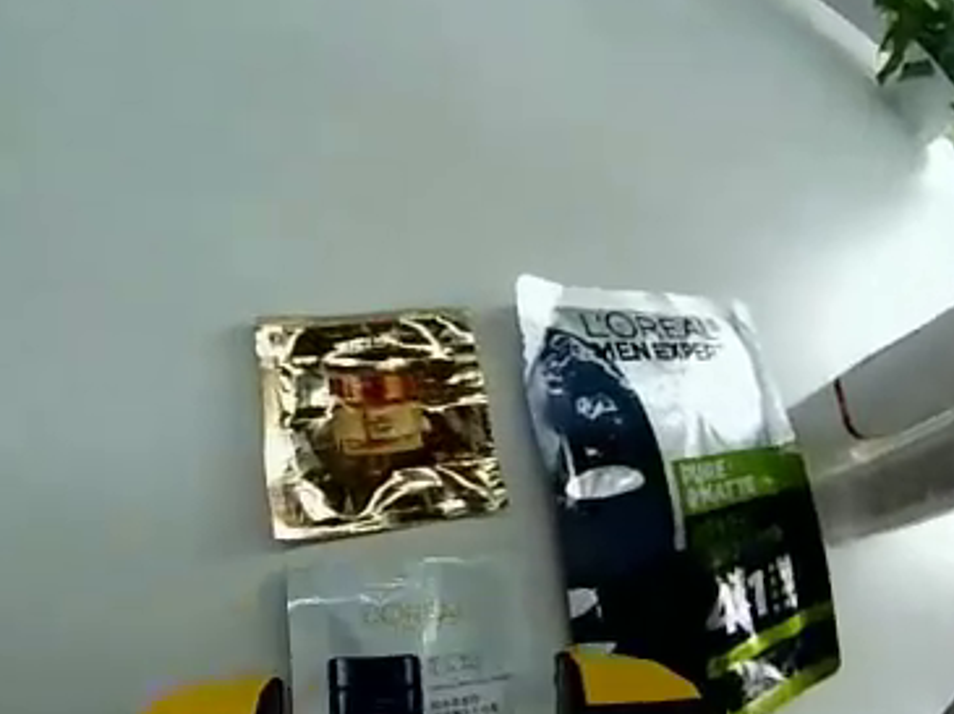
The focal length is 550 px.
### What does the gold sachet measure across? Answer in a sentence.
That'd be about 0.063 m.

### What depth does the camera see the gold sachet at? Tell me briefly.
Maybe 0.151 m.

